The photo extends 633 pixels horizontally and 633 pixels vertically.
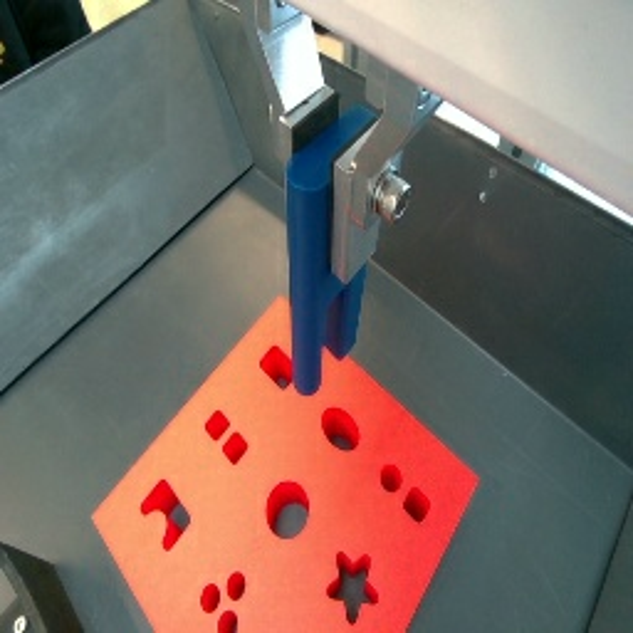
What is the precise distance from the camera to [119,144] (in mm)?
480

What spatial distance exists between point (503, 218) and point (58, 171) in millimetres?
485

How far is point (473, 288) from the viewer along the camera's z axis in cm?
40.7

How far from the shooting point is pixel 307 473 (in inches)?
12.79

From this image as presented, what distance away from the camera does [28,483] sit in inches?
15.14

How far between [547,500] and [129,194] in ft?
1.737

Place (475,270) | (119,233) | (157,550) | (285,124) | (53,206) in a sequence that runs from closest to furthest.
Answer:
(285,124) < (157,550) < (475,270) < (53,206) < (119,233)

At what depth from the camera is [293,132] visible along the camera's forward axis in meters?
0.121

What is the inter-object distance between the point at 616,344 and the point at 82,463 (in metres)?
0.510

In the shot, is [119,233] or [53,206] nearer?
[53,206]

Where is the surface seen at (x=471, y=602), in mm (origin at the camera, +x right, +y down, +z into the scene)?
(135, 180, 320)

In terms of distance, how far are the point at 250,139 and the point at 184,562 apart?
1.416 feet

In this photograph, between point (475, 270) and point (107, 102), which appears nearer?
point (475, 270)

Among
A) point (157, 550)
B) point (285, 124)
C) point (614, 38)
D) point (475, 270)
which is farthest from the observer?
point (475, 270)

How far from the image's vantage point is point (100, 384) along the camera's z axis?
0.431m

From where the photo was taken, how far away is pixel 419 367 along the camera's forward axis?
42.0 cm

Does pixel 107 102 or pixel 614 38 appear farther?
pixel 107 102

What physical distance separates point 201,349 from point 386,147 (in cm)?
37.3

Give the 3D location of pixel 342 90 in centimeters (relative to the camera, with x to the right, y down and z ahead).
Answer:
(3.6, -18.6, 42.2)

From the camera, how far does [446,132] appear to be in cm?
37.0

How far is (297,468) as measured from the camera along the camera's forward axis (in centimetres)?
32.7

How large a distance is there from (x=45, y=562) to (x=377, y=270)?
40.6 cm

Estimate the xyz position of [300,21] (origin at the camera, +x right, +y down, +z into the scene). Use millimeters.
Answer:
(-3, -70, 120)
